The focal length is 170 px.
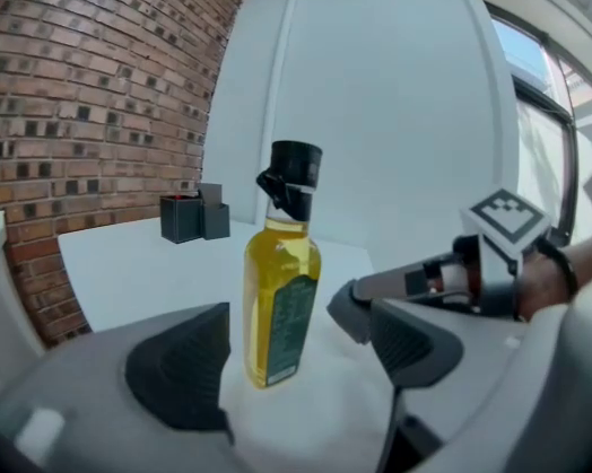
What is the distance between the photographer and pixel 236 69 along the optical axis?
569 mm

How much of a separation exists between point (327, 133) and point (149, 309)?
0.66 m

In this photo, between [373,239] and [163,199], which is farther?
[373,239]

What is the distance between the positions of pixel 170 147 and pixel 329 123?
26.01 inches

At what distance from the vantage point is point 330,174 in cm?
56.2

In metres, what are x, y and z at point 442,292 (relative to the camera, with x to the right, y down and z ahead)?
(0.116, 0.048, 0.110)

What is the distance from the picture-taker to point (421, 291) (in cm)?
11.7

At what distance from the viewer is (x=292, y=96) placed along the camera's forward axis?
1.753 ft

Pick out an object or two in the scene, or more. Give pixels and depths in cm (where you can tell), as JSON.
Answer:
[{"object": "bottle", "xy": [281, 282], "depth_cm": 9.9}, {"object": "white cloth", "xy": [323, 418]}]

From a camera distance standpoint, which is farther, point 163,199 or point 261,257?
point 163,199

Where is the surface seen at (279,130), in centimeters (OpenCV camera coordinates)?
(-6.4, -41.2, 58.5)

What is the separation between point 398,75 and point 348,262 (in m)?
0.67

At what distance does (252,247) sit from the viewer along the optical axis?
0.10 metres

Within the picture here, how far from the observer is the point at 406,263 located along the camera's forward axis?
53.5cm

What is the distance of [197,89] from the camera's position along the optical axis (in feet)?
1.83

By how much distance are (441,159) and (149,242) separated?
2.930 feet

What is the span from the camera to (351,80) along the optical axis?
448 millimetres

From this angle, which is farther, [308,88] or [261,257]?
[308,88]
